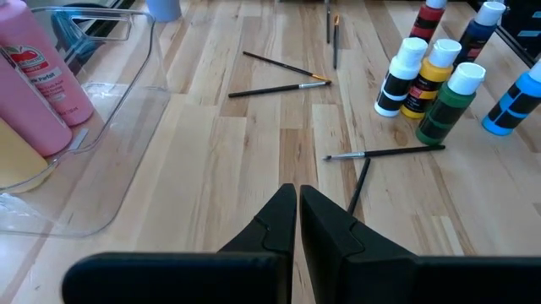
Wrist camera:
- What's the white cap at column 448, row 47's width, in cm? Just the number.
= 2.5
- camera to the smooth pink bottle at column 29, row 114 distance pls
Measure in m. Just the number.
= 0.278
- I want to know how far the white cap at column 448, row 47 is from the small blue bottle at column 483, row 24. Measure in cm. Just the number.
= 13.7
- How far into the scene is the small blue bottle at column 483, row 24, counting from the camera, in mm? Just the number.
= 370
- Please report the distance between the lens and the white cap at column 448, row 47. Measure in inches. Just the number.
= 11.7
